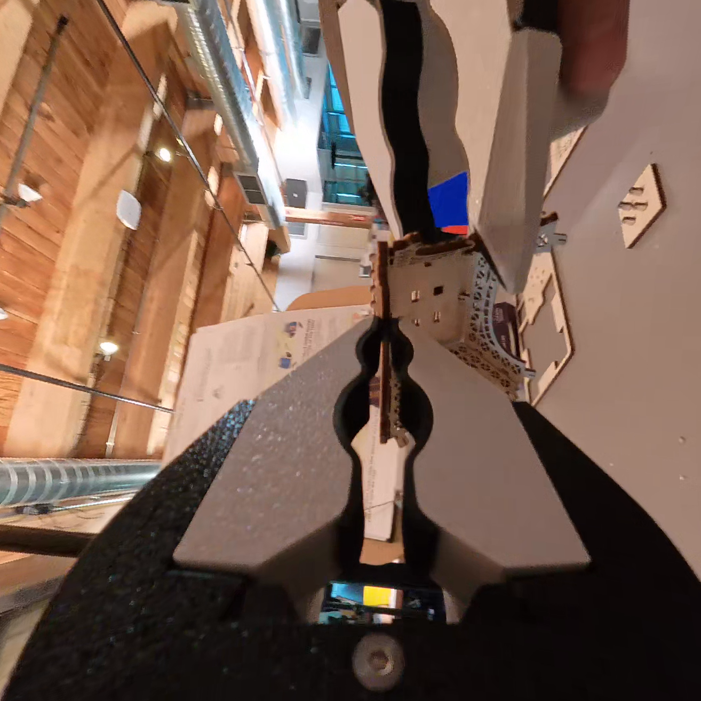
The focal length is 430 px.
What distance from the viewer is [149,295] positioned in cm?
488.3

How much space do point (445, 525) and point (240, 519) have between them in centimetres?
3.4

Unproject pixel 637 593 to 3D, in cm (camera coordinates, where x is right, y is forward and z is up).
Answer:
(4.1, 5.6, -3.4)

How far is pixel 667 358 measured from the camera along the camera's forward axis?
196 mm

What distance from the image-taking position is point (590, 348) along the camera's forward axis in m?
0.273

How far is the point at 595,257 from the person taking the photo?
28.0 cm

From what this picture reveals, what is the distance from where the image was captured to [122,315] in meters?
4.535

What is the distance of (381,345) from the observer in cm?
12.7

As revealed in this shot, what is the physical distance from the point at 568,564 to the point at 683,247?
20.0 centimetres

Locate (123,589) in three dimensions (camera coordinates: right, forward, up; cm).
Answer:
(-3.2, 6.2, -3.4)

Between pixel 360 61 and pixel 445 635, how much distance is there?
16.7cm

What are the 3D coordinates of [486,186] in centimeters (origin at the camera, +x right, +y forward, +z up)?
(3.8, 11.5, 4.4)

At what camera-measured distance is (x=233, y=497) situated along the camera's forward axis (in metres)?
0.075

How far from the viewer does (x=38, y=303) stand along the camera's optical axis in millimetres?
3457

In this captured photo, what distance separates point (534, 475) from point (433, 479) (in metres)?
0.019

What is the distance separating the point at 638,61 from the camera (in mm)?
253
